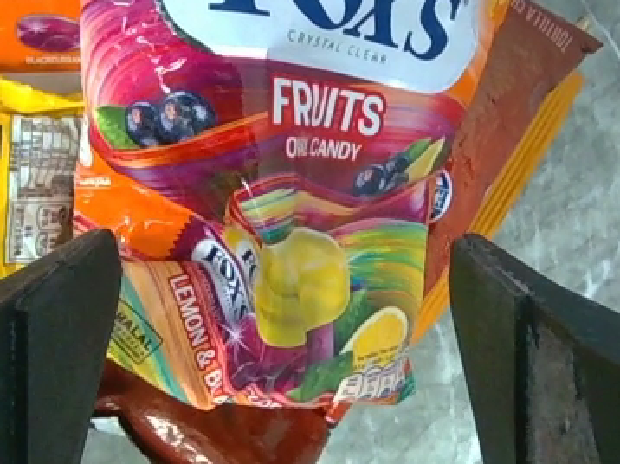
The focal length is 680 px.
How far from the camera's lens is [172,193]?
0.17 metres

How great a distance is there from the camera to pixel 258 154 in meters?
0.16

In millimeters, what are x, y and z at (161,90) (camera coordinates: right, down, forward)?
(-33, -32, 151)

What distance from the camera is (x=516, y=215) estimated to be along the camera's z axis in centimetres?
29.3

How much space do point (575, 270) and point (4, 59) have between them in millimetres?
237

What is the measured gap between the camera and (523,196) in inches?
11.49

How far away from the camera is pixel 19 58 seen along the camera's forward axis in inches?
7.17

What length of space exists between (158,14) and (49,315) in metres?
0.07

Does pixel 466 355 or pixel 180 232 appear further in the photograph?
pixel 180 232

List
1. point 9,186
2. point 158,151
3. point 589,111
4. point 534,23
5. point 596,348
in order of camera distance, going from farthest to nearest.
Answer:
point 589,111 > point 534,23 > point 9,186 > point 158,151 > point 596,348

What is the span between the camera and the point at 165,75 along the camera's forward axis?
14.9cm

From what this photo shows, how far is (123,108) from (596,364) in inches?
4.61

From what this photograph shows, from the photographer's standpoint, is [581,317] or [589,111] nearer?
[581,317]

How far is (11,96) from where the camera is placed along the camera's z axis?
179mm

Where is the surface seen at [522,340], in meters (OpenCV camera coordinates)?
(0.031, 0.015, 0.100)

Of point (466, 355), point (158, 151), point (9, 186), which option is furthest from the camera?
point (9, 186)

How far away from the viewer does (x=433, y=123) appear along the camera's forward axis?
19.2 centimetres

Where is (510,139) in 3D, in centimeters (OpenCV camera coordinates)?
(6.9, -3.2, 23.3)

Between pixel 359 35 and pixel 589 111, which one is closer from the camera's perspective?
pixel 359 35

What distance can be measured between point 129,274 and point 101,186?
2.6cm

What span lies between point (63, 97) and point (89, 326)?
0.269 feet

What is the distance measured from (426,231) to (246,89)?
8.6 centimetres

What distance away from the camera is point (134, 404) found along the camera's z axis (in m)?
0.24
